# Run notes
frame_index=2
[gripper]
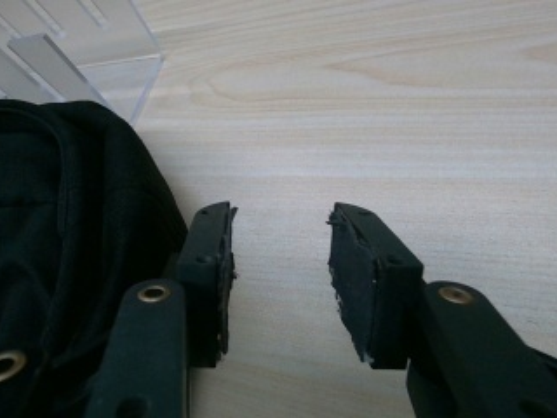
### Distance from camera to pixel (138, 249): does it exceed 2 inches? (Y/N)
Y

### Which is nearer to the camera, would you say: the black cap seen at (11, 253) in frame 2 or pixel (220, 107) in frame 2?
That's the black cap seen at (11, 253) in frame 2.

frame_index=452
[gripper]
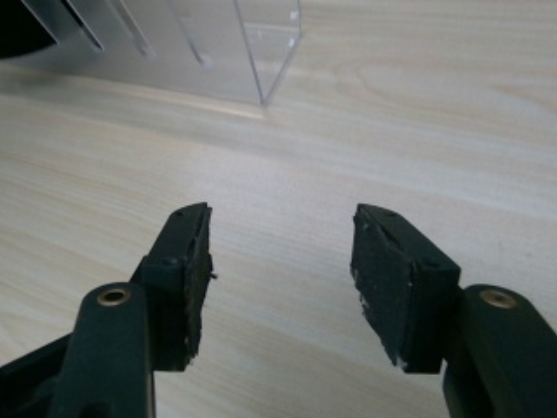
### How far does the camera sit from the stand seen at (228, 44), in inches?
Around 7.2 inches.

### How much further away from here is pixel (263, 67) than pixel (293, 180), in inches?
1.5 inches more distance.

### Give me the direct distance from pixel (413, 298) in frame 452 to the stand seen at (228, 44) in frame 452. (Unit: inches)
Close to 6.1 inches.

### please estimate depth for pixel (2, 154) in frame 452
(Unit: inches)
Close to 9.5 inches.

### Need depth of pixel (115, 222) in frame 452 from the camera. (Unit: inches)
Roughly 7.9 inches.

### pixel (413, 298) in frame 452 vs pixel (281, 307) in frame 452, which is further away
Pixel (281, 307) in frame 452 sits farther back.

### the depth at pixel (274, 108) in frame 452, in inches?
Maybe 8.6 inches.

